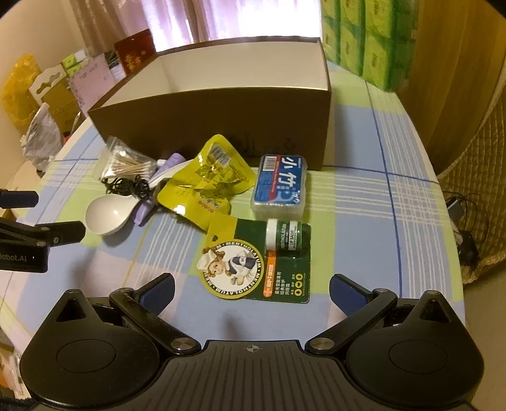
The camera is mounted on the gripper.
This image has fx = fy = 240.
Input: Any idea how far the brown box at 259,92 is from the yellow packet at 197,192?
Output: 13.1 centimetres
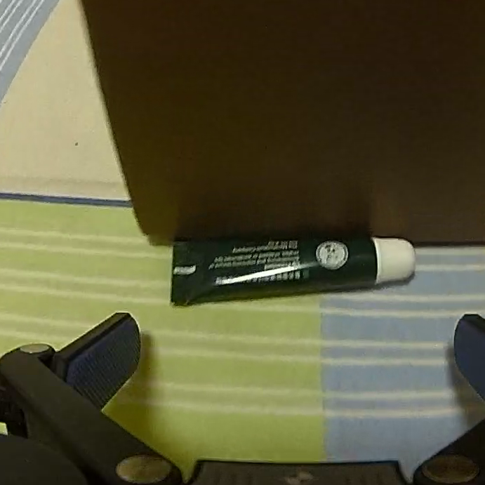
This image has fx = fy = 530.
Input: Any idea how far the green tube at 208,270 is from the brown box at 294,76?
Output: 7.4 centimetres
